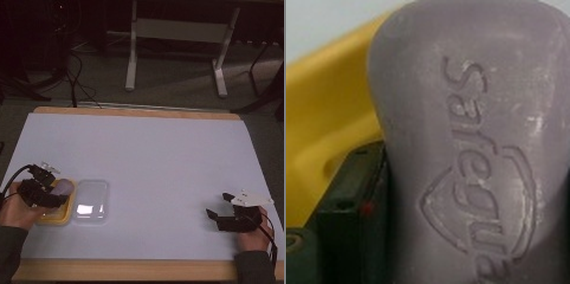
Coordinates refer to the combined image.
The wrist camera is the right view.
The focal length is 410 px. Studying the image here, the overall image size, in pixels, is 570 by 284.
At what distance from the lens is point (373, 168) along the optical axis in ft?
0.277

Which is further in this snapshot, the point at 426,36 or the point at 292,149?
the point at 292,149

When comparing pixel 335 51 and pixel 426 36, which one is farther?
pixel 335 51

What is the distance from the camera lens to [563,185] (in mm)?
78

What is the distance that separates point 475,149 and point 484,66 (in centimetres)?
1.5

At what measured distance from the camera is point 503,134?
72 millimetres

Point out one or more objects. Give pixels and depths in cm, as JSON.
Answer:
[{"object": "yellow soap dish", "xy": [292, 138], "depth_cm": 14.0}]

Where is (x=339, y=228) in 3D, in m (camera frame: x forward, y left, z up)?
(0.069, 0.015, -0.015)

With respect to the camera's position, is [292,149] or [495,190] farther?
[292,149]

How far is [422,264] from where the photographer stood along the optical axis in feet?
0.239

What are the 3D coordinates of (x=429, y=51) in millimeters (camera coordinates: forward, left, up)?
(74, 0, 16)

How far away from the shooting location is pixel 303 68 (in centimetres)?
11.6

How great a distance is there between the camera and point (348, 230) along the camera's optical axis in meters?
0.069

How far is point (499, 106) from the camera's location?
72 mm

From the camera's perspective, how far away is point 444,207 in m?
0.072

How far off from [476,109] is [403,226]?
2.6 centimetres

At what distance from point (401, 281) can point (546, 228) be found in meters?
0.029
